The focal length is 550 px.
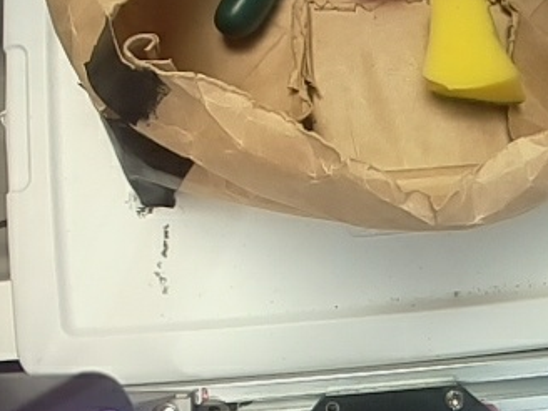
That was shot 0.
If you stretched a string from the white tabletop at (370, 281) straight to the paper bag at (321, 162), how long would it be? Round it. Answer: 13 cm
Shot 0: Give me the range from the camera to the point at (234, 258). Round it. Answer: 29 cm
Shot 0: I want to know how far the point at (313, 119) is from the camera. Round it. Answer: 29 cm
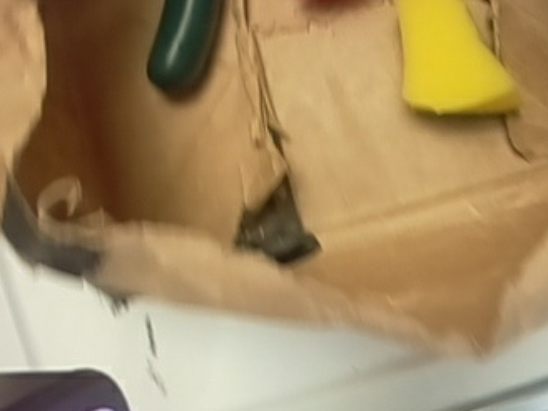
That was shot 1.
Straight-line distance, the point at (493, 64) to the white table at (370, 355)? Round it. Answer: 14 cm
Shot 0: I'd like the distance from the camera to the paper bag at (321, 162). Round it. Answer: 16 cm
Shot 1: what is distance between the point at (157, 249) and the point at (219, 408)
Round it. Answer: 15 cm
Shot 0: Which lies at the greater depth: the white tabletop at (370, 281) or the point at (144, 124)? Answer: The white tabletop at (370, 281)
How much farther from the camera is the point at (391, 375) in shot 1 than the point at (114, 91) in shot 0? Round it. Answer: 7 cm
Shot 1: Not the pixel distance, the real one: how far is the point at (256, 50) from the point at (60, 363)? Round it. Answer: 17 cm
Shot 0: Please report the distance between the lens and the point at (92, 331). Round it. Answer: 30 cm
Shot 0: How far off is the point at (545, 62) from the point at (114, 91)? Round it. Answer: 22 cm
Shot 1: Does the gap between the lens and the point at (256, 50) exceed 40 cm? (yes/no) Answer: No
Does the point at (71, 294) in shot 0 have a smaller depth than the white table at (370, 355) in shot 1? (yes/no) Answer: No
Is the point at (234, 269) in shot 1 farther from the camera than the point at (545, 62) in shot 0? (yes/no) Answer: No
